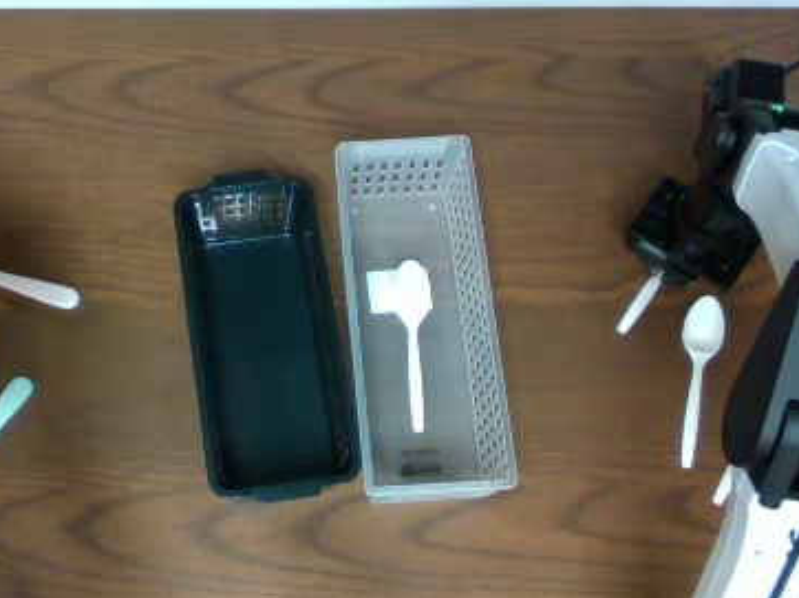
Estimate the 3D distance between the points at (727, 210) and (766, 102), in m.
0.090
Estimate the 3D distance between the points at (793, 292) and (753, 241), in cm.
36.5
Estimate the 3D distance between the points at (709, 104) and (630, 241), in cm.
13.5
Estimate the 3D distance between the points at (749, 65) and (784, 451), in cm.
37.6
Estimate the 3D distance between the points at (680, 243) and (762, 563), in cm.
34.6
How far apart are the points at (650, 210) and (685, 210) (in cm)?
6.2
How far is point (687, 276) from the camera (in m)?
0.899
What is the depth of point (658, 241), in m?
0.888
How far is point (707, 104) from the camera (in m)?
0.824
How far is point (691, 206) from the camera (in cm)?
82.1
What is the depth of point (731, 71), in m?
0.808
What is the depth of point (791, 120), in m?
0.712
